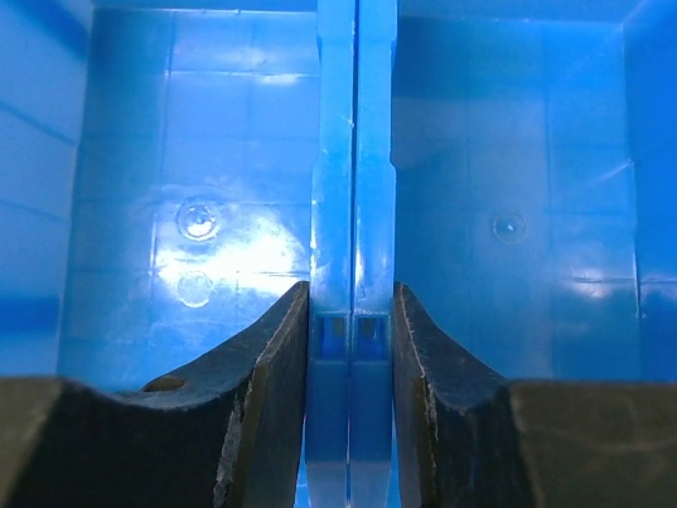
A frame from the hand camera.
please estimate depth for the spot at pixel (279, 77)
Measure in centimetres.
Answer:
I'd say 24.8 centimetres.
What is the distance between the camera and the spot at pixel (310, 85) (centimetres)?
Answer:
Somewhere near 24.7 centimetres.
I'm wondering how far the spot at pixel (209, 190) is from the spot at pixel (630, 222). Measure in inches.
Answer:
~8.2 inches
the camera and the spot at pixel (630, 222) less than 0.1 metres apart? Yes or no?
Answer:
No
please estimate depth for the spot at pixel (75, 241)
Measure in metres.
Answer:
Maybe 0.242 metres.
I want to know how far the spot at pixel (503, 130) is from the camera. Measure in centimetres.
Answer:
That's 24.3 centimetres.
